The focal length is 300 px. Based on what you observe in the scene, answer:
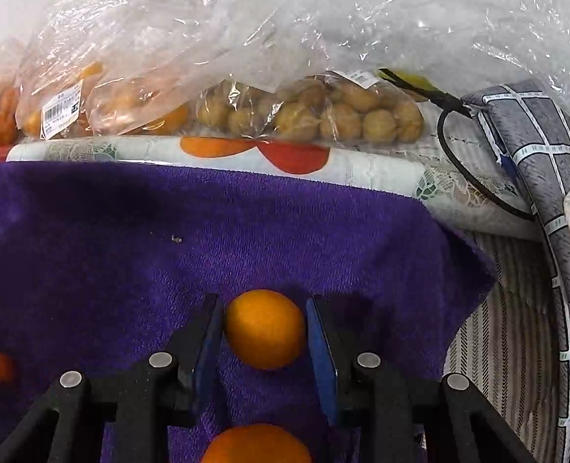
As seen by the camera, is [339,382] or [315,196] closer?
[339,382]

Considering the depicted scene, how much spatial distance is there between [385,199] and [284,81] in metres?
0.091

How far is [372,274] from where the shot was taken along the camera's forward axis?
5.04 inches

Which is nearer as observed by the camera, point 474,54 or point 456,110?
point 474,54

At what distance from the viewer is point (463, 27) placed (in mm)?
106

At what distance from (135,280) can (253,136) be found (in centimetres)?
10.7

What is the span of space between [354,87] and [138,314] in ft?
0.602

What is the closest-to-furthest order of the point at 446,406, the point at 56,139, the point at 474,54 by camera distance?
the point at 446,406, the point at 474,54, the point at 56,139

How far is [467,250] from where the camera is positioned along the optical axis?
12.6 centimetres

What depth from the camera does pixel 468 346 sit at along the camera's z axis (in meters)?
0.134

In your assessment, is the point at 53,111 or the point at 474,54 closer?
the point at 474,54

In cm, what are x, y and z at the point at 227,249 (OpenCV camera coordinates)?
(-2.8, 0.9, 14.7)

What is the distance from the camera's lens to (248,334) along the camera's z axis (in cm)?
10.7

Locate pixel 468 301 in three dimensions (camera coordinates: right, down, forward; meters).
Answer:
(0.094, 0.035, 0.130)

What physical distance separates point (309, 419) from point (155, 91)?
0.207 m

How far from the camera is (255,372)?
0.122 m

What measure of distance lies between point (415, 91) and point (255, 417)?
220mm

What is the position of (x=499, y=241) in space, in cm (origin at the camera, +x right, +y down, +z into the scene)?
(14.1, 0.7, 16.1)

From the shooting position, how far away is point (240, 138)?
17.6cm

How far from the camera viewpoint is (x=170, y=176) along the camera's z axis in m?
0.137

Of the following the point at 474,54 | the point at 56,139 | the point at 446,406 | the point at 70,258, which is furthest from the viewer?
the point at 56,139

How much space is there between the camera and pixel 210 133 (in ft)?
0.578
